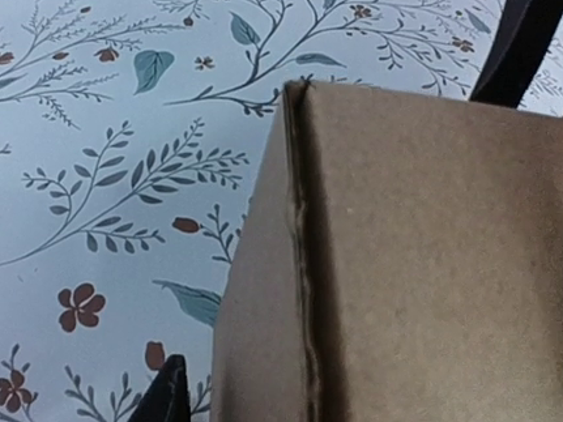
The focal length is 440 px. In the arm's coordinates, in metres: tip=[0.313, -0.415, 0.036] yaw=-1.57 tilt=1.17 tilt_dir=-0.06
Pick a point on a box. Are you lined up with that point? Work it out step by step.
Box: at (442, 299)
Spot straight below the gripper: (240, 376)
Offset right in the image ≈ 0.012 m
Offset up in the image ≈ -0.007 m (measured parallel to the ground, though from here the point appears above the landing spot)
Image right, in the arm's axes = (cos(yaw), sin(yaw)) = (cos(-1.57), sin(-1.57)) = (0.001, -1.000)
Image up, in the arm's axes = (-sin(yaw), cos(yaw)) = (1.000, 0.001)
Move = offset right × image right + offset up × image up = 0.012 × (0.001, -1.000) + (-0.007) × (1.000, 0.001) = (-0.007, -0.012) m
Goal = tip + move = (0.313, -0.415) + (-0.007, -0.012) = (0.306, -0.427) m
Distance to move = √((-0.007)² + (-0.012)²) = 0.014 m
Lined up (within 0.02 m)? 0.014 < 0.02, so yes
